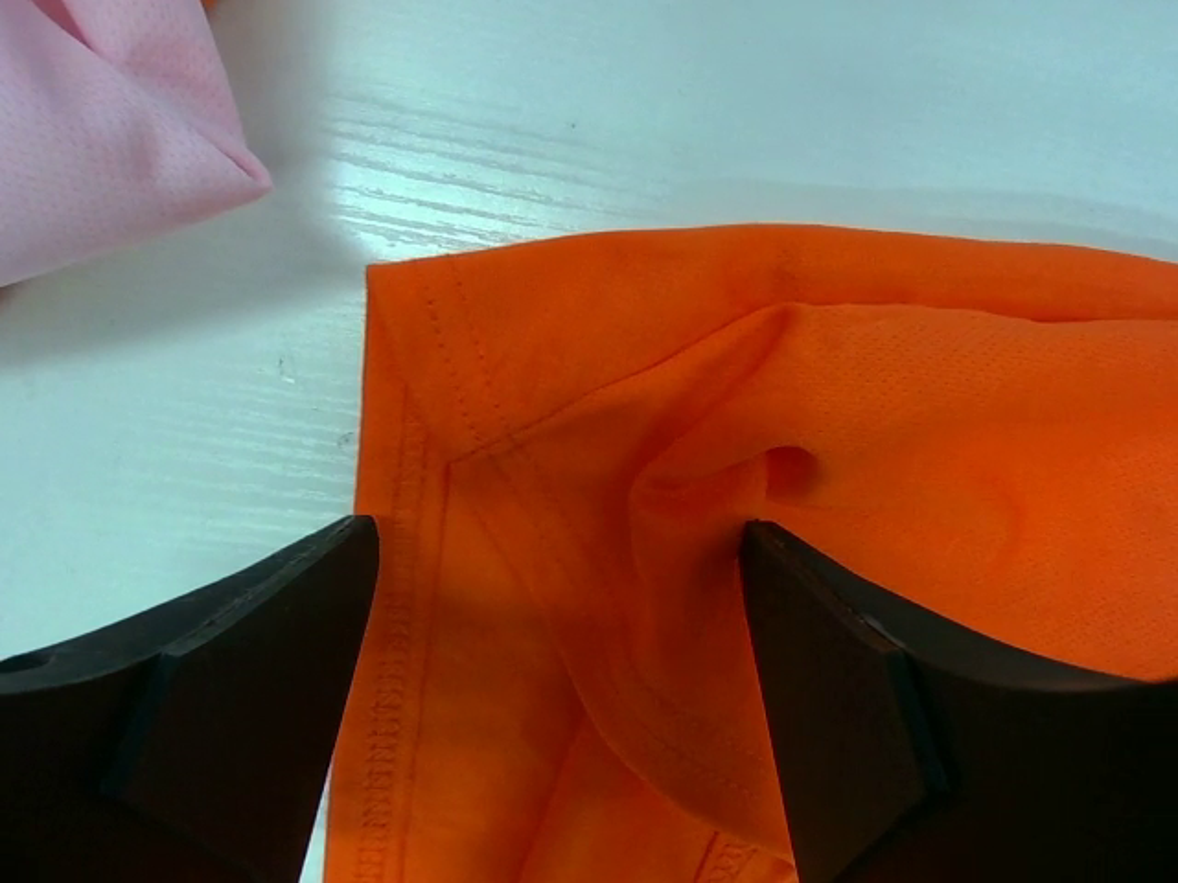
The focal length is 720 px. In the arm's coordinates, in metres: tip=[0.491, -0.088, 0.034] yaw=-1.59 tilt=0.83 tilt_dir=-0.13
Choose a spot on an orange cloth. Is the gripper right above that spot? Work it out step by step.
Orange cloth: pixel (950, 409)
Going straight down, the gripper lands at: (553, 532)
Gap right in the picture ≈ 0.079 m
Gap up in the picture ≈ 0.026 m
Picture right, in the arm's axes = (cos(yaw), sin(yaw)) = (cos(-1.59), sin(-1.59)) = (-0.019, -1.000)
Picture up, in the arm's axes = (-sin(yaw), cos(yaw)) = (1.000, -0.019)
Move = gap right · picture right + gap up · picture up = 0.079 · (-0.019, -1.000) + 0.026 · (1.000, -0.019) = (0.024, -0.079) m
Target = tip + move = (0.491, -0.088) + (0.024, -0.079) = (0.515, -0.167) m
Length of the move = √(0.024² + (-0.079)²) = 0.083 m
Lined up (within 0.02 m)? 0.083 ≥ 0.02, so no
